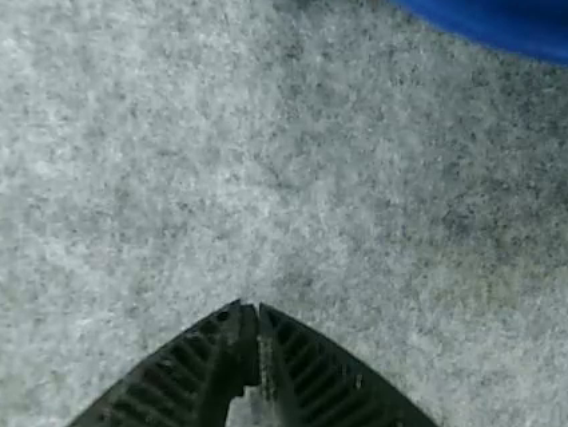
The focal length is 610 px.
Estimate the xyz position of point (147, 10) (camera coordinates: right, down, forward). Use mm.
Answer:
(-31, -46, 140)

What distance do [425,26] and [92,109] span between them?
79mm

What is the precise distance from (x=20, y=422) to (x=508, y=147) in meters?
0.126

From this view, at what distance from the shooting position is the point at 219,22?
0.465 feet

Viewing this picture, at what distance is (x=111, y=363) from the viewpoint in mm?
134

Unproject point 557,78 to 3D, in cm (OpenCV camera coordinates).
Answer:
(6.6, -3.3, 14.8)

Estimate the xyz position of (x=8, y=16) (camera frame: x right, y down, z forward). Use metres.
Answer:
(-0.060, -0.043, 0.136)

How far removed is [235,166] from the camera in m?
0.139

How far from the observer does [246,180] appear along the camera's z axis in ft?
0.457

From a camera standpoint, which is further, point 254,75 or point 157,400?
point 254,75

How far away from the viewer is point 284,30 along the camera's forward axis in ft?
0.467

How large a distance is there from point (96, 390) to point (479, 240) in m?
0.094

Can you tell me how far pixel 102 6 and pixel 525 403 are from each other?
0.134 meters

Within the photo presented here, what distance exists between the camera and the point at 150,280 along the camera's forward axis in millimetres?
136

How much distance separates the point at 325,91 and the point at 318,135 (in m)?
0.010

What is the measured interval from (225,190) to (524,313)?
7.7 centimetres

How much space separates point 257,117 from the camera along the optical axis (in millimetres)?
141

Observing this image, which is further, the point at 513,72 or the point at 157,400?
the point at 513,72

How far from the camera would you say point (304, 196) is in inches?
5.53

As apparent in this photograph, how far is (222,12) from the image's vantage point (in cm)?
14.2

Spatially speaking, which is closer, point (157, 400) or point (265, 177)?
point (157, 400)
